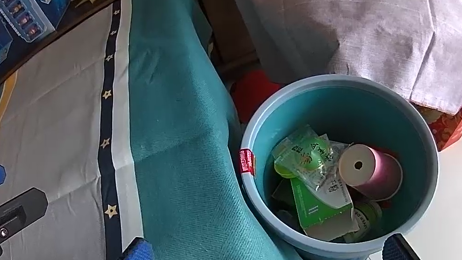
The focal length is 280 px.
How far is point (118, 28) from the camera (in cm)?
43.6
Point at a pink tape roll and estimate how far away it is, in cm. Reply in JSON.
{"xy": [367, 170], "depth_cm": 32.7}
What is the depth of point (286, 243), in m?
0.30
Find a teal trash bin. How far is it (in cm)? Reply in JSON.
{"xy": [345, 107], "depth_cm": 39.5}
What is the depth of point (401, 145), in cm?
36.3
